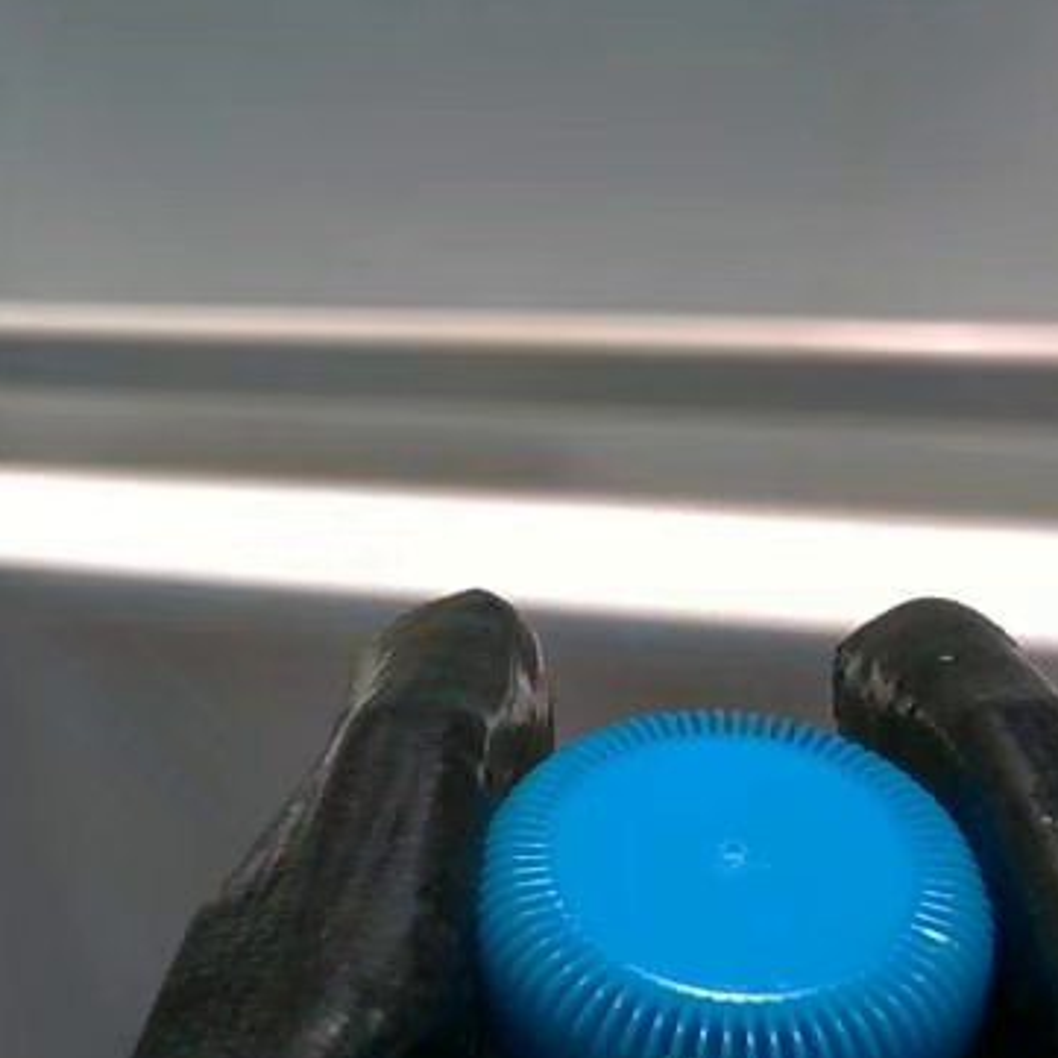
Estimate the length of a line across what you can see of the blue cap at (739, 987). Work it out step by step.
True size: about 2.7 cm
Edge pixels: (485, 987), (986, 987)
Apparent size = 986 - 485 = 501 px
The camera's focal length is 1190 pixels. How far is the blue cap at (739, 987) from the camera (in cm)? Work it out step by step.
Depth = focal length * true size / apparent size = 1190 * 2.7 / 501 = 6.4 cm
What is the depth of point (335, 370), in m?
0.18
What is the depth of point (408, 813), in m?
0.07
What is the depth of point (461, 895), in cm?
6.5
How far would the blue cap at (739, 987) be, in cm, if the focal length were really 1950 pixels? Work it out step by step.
Depth = focal length * true size / apparent size = 1950 * 2.7 / 501 = 10.5 cm
